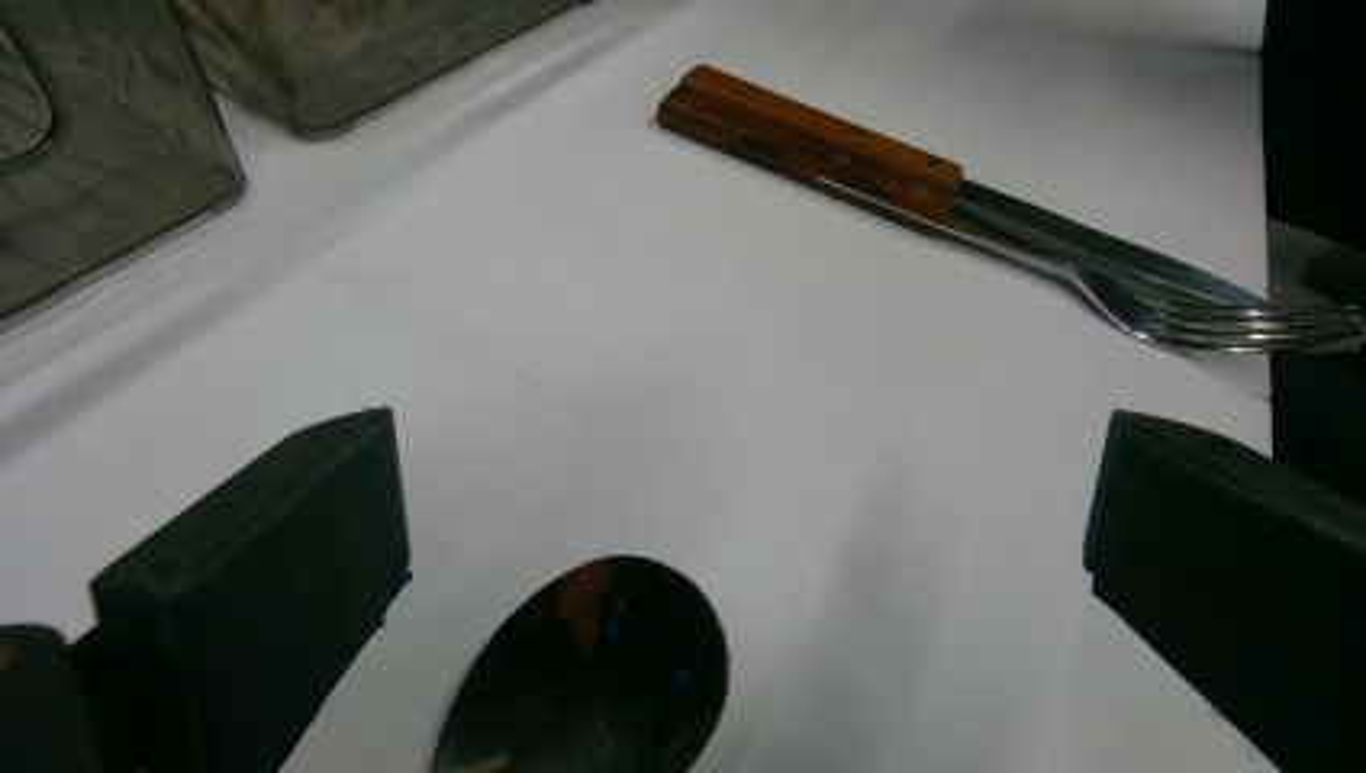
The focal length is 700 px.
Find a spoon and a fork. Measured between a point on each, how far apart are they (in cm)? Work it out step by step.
Spoon: pixel (587, 677), depth ≈ 10.6 cm
Fork: pixel (1196, 307), depth ≈ 19.6 cm
Difference in the image plane ≈ 17.3 cm
Depth difference = 19.6 - 10.6 = 9.0 cm
Distance = √(difference in the image plane² + depth difference²) = √(17.3² + 9.0²) = 19.5 cm
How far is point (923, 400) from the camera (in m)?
0.171
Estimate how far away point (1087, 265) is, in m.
0.204
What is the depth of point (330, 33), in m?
0.191
